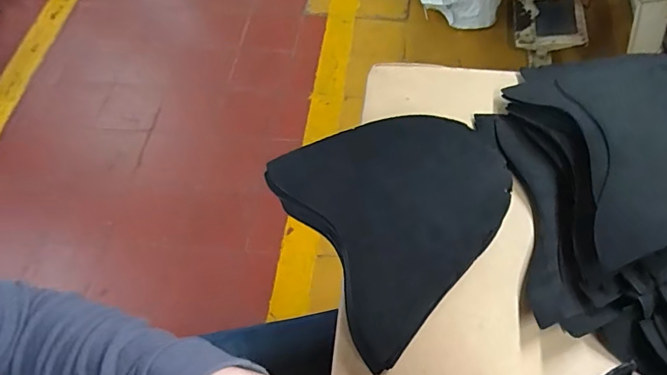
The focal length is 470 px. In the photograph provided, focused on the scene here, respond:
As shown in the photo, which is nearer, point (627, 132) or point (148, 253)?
point (627, 132)

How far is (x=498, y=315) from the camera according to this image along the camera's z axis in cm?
44.3

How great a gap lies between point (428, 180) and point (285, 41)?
1.34 m

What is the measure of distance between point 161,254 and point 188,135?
0.40 m

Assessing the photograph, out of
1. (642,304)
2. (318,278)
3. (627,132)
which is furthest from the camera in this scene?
(318,278)

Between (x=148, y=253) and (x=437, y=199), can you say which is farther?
(x=148, y=253)

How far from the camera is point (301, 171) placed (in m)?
0.53

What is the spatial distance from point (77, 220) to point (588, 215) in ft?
4.67

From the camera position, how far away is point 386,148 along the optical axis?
51.0cm

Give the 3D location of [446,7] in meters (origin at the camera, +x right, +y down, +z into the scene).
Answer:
(0.405, -0.630, 1.658)

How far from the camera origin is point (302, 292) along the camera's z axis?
4.321 feet

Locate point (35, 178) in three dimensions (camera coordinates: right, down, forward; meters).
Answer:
(-0.890, -0.019, 1.558)

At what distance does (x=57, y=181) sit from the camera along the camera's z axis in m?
1.54

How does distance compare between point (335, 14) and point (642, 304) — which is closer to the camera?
point (642, 304)

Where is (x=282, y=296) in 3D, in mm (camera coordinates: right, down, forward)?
(-136, 309, 1324)

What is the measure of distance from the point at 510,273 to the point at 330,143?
9.52 inches

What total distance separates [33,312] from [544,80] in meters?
0.55

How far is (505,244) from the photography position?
0.47 metres

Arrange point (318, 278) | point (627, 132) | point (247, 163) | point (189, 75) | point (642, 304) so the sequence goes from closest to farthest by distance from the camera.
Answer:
point (642, 304) → point (627, 132) → point (318, 278) → point (247, 163) → point (189, 75)

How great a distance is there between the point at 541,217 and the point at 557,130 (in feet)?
0.34

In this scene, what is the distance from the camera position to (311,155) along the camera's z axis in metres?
0.53

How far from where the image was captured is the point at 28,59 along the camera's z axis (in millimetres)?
1728

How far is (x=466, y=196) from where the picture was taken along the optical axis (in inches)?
17.95
